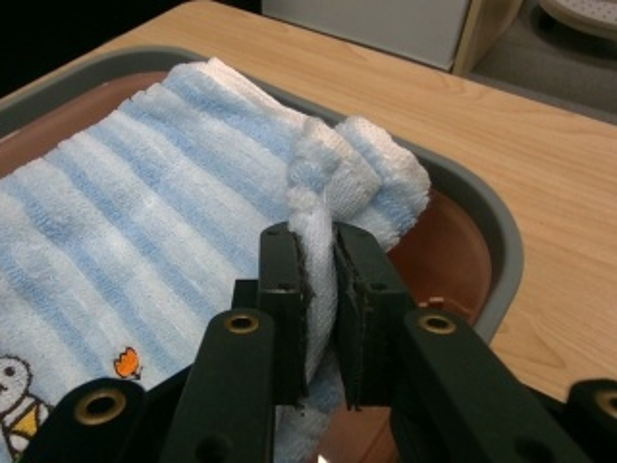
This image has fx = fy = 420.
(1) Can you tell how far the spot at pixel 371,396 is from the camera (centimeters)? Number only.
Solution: 7.5
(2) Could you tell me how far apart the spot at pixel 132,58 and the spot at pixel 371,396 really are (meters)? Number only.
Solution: 0.181
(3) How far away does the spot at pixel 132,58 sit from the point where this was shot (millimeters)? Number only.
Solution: 186
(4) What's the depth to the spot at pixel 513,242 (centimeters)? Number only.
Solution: 11.8
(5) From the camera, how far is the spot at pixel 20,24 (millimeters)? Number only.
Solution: 913
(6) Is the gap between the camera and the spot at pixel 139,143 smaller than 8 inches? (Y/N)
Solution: Y
